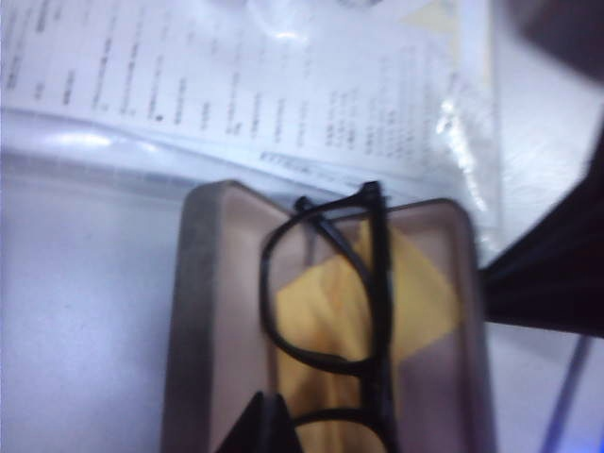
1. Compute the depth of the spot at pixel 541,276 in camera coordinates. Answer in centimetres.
It's about 13.6 centimetres away.
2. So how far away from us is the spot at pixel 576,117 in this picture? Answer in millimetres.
250 millimetres or so.
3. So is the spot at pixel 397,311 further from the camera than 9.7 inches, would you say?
No
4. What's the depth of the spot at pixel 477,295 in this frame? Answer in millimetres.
Estimated at 152 millimetres.
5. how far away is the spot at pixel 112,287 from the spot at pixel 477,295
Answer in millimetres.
135 millimetres or so.
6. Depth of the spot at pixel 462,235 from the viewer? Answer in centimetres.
Roughly 15.5 centimetres.
